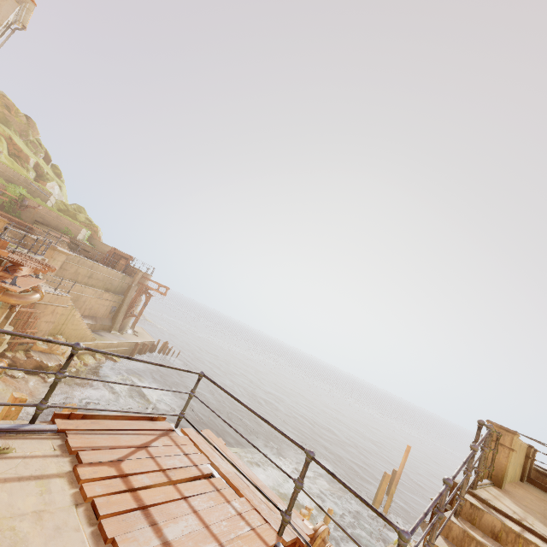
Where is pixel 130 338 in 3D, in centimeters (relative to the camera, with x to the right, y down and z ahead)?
(-1544, 705, 2950)

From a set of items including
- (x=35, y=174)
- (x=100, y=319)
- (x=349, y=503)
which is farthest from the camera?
(x=35, y=174)

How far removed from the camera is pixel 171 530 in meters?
2.56

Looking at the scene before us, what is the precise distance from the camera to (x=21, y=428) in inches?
116

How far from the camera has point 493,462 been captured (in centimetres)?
576

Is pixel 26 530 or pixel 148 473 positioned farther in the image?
pixel 148 473

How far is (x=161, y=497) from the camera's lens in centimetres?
290

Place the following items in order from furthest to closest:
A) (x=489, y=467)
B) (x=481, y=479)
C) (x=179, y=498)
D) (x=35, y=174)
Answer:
(x=35, y=174)
(x=489, y=467)
(x=481, y=479)
(x=179, y=498)

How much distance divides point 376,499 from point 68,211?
40.7 m

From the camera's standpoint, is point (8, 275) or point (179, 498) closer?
point (179, 498)

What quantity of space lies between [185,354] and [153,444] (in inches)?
1840

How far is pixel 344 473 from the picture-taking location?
27094 millimetres

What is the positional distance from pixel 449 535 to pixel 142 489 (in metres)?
3.84

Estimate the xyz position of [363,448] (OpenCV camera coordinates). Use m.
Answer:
(13.31, 25.80, 40.38)

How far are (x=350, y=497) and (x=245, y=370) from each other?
38846 mm

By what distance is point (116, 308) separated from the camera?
2803 cm

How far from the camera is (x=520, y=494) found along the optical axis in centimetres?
617

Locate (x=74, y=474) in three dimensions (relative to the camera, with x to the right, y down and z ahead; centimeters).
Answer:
(-198, 201, 273)

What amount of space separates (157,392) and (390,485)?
72.0 ft

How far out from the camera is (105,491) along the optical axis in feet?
8.67

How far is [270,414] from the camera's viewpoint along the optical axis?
35.1 meters

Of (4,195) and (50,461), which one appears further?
(4,195)

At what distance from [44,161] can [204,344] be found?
48.5 m
